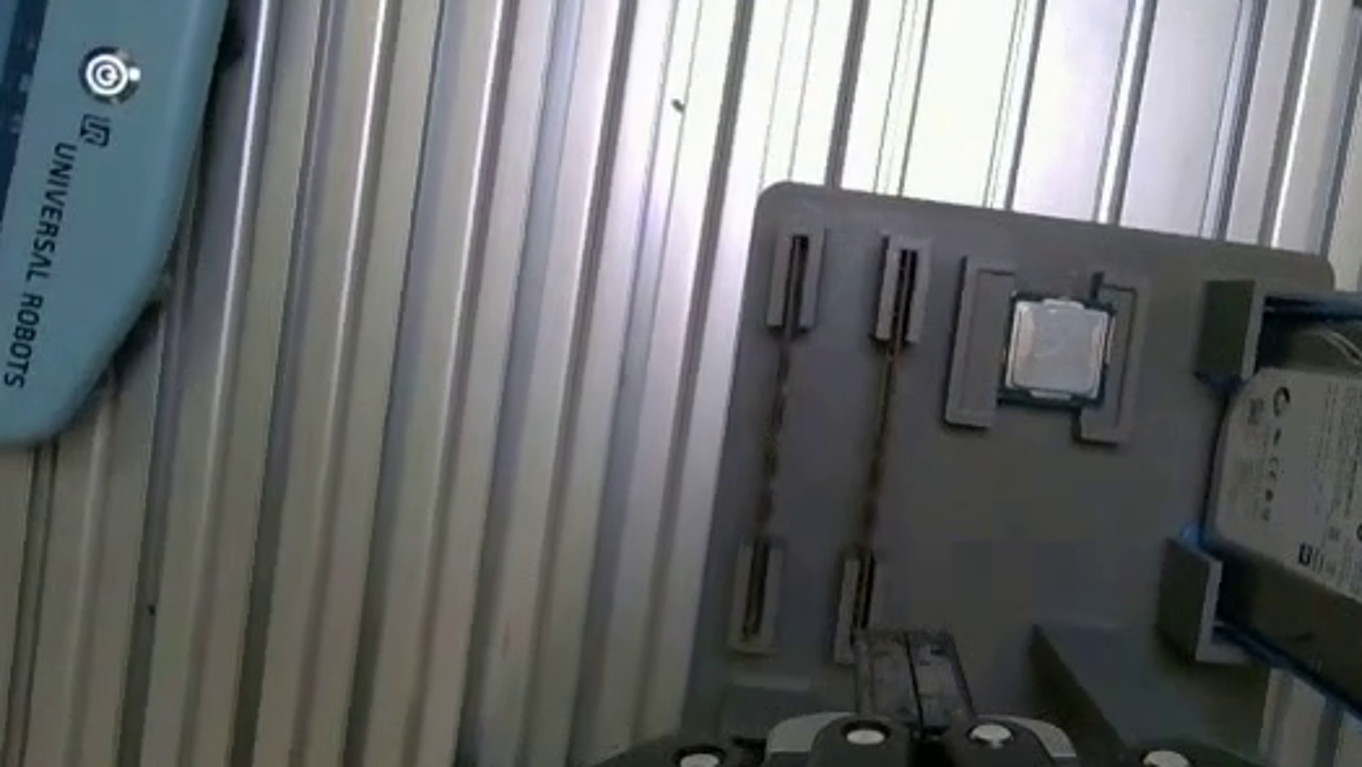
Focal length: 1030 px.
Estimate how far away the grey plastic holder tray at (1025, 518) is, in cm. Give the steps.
Real size ≈ 16.9 cm
Edges: (727, 452), (1198, 518)
Size in pixels = √((1198 - 727)² + (518 - 452)²) = 476 px
Distance from the camera = focal length × real size / size in pixels = 1030 × 16.9 / 476 = 36.6 cm
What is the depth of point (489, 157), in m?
0.358
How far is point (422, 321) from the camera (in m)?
0.362
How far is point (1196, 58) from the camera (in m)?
0.360
